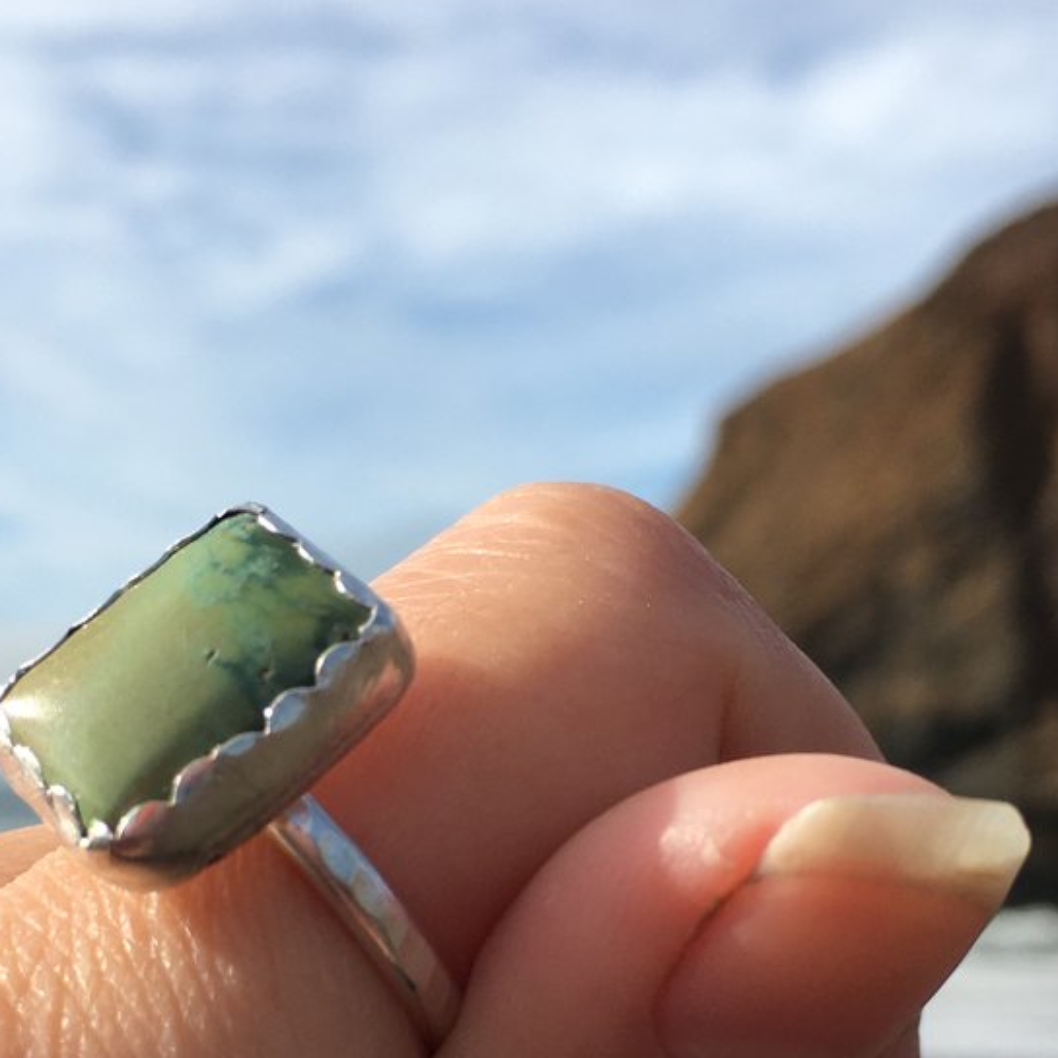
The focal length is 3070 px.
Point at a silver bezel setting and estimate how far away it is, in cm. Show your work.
Pixel: (236, 761)
Endpoints: (59, 833), (401, 631)
Apparent size = √((401 − 59)² + (833 − 631)²) = 397 px
Physical size ≈ 1.7 cm
Distance from the camera = focal length × physical size / apparent size = 3070 × 1.7 / 397 = 13.1 cm
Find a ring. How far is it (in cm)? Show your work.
Pixel: (220, 730)
Endpoints: (102, 605), (459, 994)
Apparent size = √((459 − 102)² + (994 − 605)²) = 528 px
Physical size ≈ 2.3 cm
Distance from the camera = focal length × physical size / apparent size = 3070 × 2.3 / 528 = 13.4 cm
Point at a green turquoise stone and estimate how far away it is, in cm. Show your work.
Pixel: (179, 664)
Endpoints: (41, 765), (319, 566)
Apparent size = √((319 − 41)² + (765 − 566)²) = 342 px
Physical size ≈ 1.5 cm
Distance from the camera = focal length × physical size / apparent size = 3070 × 1.5 / 342 = 13.5 cm
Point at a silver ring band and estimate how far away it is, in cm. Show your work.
Pixel: (370, 913)
Endpoints: (290, 808), (452, 1027)
Apparent size = √((452 − 290)² + (1027 − 808)²) = 272 px
Physical size ≈ 1.2 cm
Distance from the camera = focal length × physical size / apparent size = 3070 × 1.2 / 272 = 13.5 cm
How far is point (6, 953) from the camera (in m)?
0.140
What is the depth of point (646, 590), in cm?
14.6
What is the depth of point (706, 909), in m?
0.131
